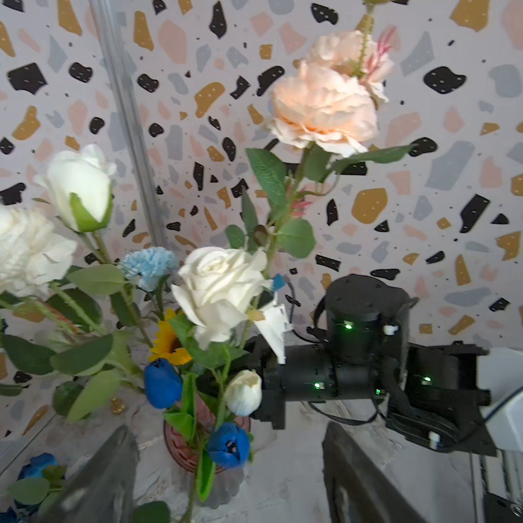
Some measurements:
Does the vase fail to be nearer the lens than the rose at (221,275)?
Yes
If the true camera distance of the vase were mistakenly recorded as the distance of the rose at (221,275), would the recorded value for the rose at (221,275) be too low or too high?
Too high
If the picture loses rows of pixels from its top, does the rose at (221,275) outlast the vase?
No
